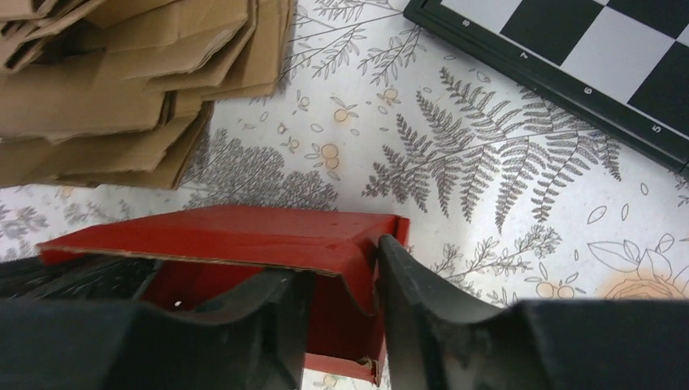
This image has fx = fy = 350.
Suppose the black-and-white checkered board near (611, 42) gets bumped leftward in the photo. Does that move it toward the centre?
yes
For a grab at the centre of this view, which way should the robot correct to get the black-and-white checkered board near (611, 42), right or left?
right
